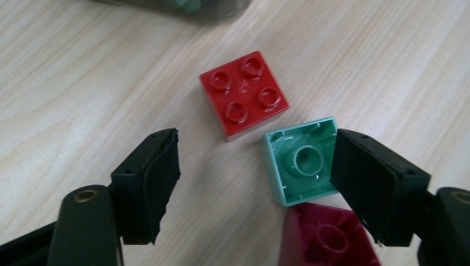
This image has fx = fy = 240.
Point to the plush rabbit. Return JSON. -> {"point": null}
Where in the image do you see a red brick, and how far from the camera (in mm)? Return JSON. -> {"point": [244, 93], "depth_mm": 110}
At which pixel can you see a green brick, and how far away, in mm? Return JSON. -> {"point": [302, 162], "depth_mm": 101}
